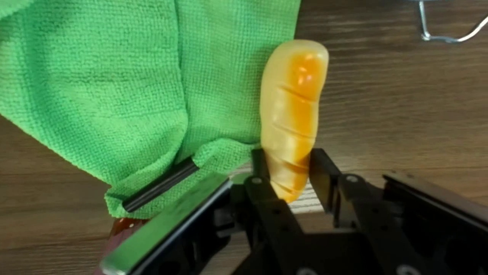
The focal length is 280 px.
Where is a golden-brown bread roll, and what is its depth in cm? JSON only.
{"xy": [293, 103], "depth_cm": 14.4}
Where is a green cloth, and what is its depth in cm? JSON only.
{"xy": [125, 76], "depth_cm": 15.0}
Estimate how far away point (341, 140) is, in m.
0.180
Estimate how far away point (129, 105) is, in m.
0.156
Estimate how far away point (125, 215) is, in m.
0.177
